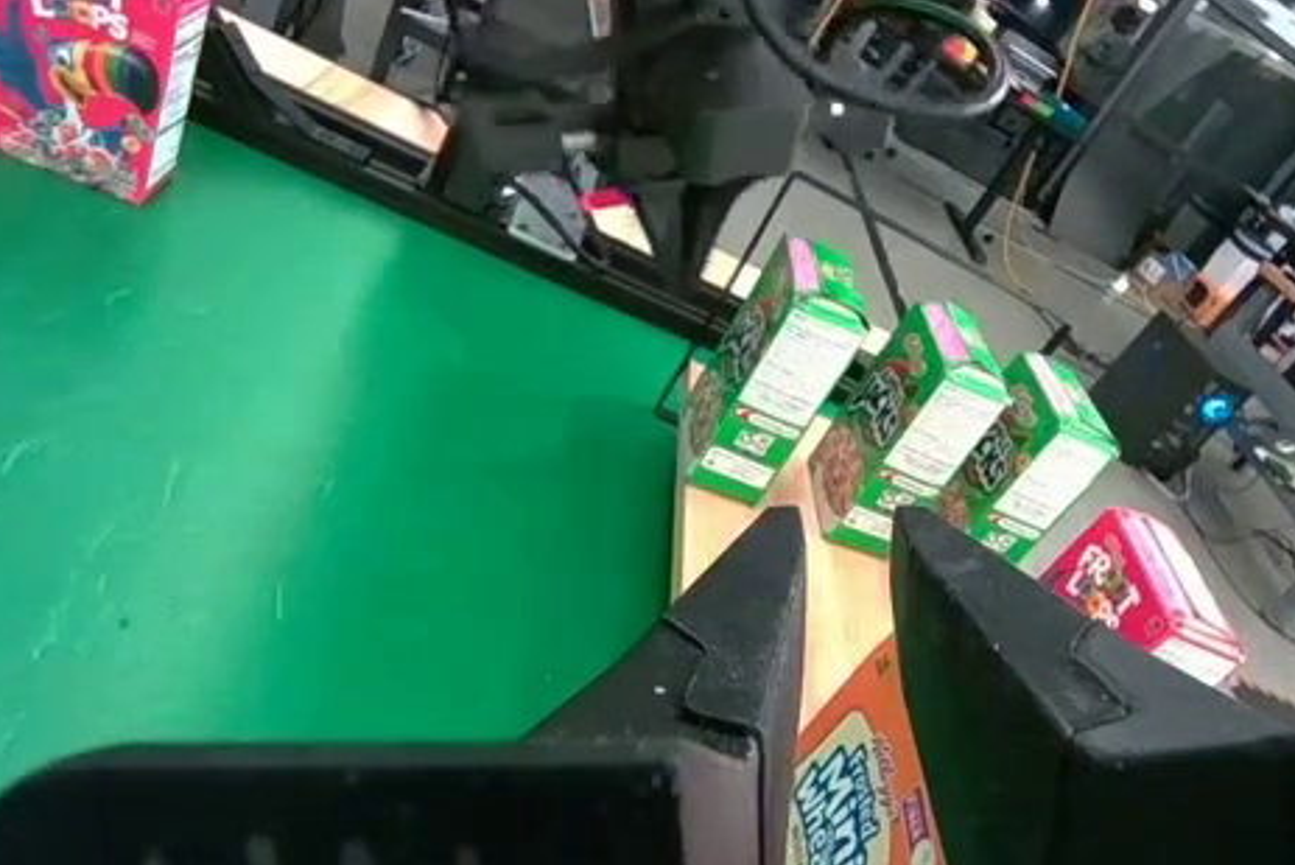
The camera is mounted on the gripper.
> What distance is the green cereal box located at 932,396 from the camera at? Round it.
From the viewpoint of this photo, the green cereal box located at 932,396 is 45 centimetres away.
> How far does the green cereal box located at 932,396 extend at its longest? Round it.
Tip to tip, the green cereal box located at 932,396 measures about 13 centimetres.
